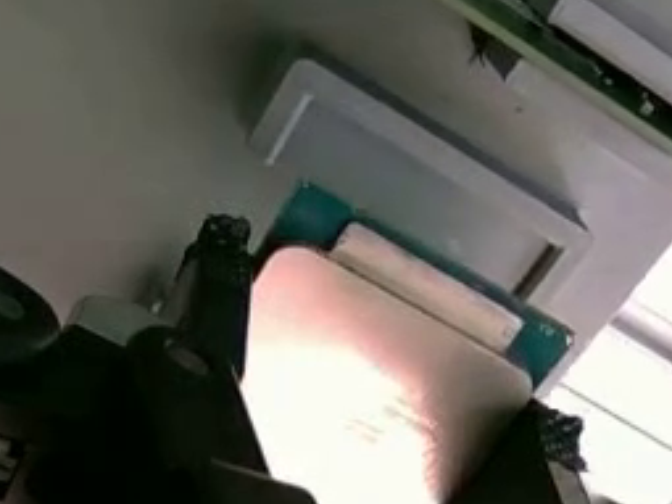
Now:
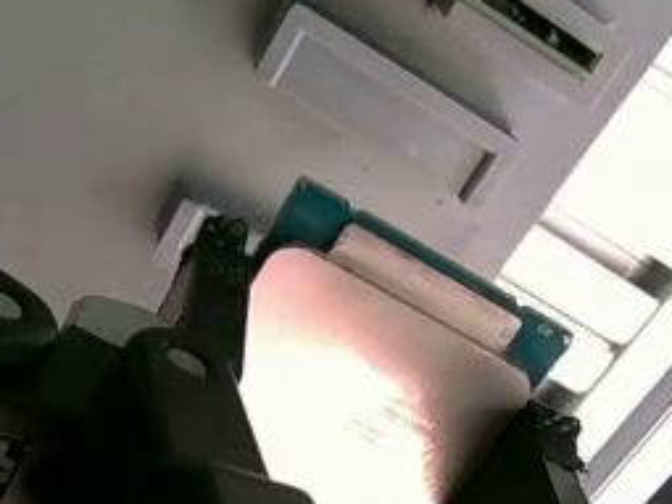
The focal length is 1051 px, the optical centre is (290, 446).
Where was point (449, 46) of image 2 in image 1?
[501, 109]
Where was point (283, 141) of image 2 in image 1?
hidden
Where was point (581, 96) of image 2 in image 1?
[671, 171]
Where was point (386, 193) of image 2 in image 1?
hidden
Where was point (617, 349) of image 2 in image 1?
out of view
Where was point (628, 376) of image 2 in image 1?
out of view
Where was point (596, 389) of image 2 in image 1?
out of view
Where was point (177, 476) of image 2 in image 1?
on the gripper
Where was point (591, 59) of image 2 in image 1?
out of view
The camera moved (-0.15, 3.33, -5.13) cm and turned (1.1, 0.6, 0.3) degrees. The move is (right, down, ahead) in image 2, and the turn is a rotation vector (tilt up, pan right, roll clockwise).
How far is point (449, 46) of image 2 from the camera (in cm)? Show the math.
Same point in image 1: (501, 109)
Lens distortion: small
With the camera's turn undone = (501, 109) rotated by (-1.1, -0.6, -0.3) degrees = (487, 131)
Disparity in y = 131 - 46 = 85 px
Pixels from centre = 131 - 446 = -315 px
Depth = (focal length * move down - pixels from centre * move ahead) / disparity = (1051 * 3.33 - (-315) * (-5.13)) / 85 = (3499.83 - 1615.95) / 85 = 1883.88 / 85 = 22.2 cm
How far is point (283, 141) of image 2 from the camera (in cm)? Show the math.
Same point in image 1: hidden, so can't triangulate
Depth: about 23.6 cm
